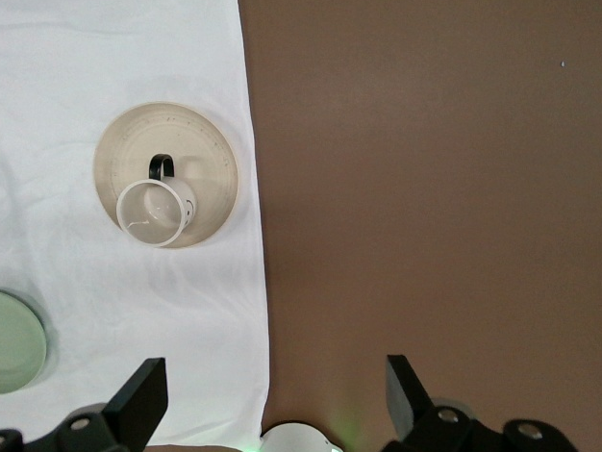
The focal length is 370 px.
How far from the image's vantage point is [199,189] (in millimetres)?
592

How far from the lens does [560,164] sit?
22.86 inches

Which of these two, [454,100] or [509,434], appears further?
[454,100]

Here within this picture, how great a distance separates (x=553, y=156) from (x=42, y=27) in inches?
31.52

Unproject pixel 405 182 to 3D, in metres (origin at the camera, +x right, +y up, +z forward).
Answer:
(0.166, 0.069, 0.590)

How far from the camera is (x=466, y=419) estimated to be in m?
0.102

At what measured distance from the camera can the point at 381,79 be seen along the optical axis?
55.8cm

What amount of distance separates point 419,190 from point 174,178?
38.6 cm

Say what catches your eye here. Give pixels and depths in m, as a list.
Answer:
- white cloth [117, 52]: 0.554 m

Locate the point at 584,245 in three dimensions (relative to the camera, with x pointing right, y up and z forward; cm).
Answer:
(46.8, -3.3, 60.8)

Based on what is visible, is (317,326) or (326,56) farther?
(317,326)

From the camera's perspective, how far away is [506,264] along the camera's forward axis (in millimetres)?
616

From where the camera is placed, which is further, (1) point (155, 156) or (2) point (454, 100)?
(2) point (454, 100)

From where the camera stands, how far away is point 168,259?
2.037 feet

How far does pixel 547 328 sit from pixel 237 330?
0.541 meters

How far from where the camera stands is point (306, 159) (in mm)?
585

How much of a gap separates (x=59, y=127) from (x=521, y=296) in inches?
31.70

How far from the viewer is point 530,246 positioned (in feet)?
1.999
